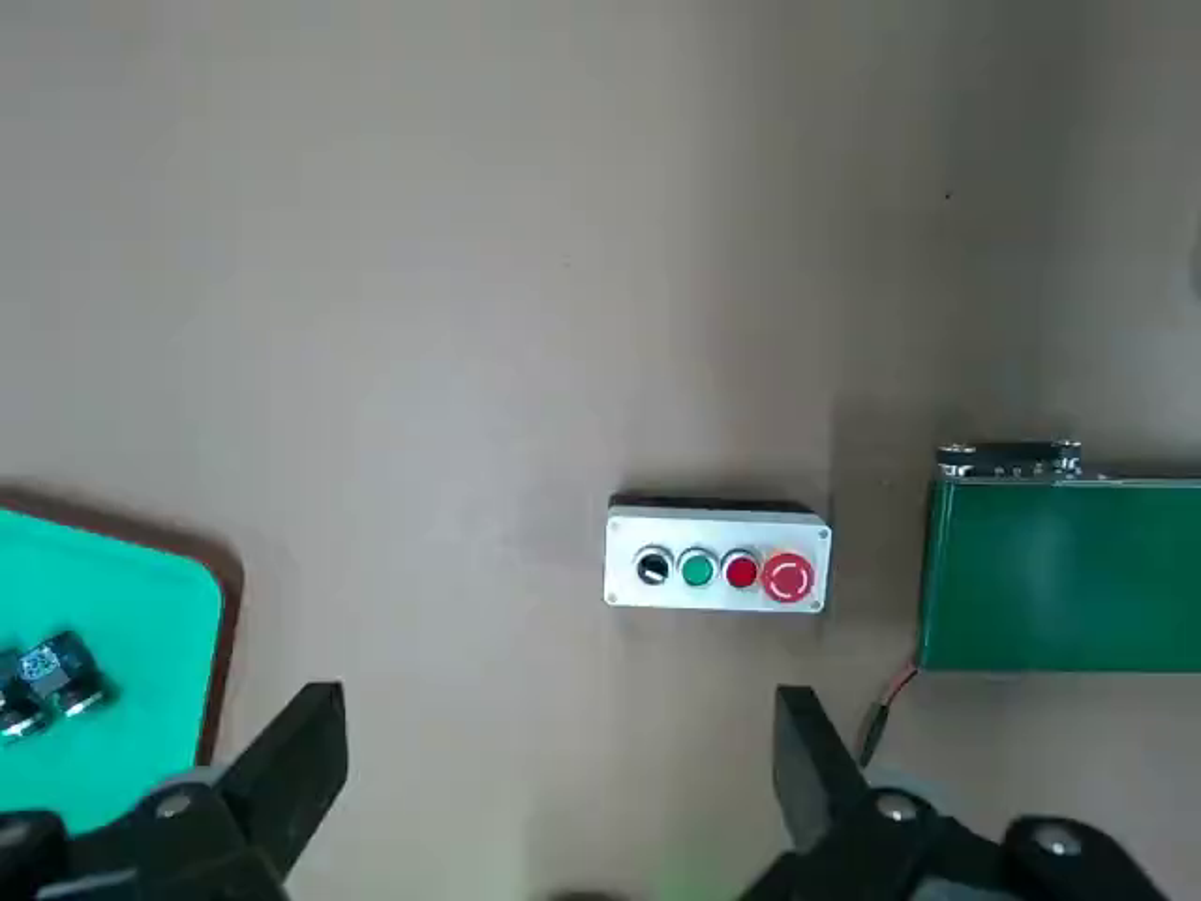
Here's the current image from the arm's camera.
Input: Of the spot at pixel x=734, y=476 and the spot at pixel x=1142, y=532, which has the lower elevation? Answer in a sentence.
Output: The one that's lower is the spot at pixel x=734, y=476.
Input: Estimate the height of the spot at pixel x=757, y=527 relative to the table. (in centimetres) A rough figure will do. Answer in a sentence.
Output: Measured up from the table, the spot at pixel x=757, y=527 is at 6 cm.
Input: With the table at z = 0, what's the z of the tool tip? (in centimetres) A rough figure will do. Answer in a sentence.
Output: The tool tip's height over the table is 45 cm.
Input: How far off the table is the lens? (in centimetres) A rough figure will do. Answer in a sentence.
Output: The lens's height over the table is 59 cm.
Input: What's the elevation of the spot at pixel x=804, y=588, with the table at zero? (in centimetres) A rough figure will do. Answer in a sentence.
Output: Measured up from the table, the spot at pixel x=804, y=588 is at 8 cm.
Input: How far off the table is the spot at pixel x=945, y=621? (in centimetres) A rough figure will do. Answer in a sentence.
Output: Measured up from the table, the spot at pixel x=945, y=621 is at 6 cm.
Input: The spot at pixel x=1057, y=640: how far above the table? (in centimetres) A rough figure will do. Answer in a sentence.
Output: Relative to the table, the height of the spot at pixel x=1057, y=640 is 7 cm.
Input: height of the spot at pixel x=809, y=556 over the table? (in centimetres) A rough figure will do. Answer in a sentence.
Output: The spot at pixel x=809, y=556 is 7 cm above the table.
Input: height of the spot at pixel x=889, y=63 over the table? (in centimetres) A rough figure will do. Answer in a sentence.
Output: Relative to the table, the height of the spot at pixel x=889, y=63 is 0 cm.
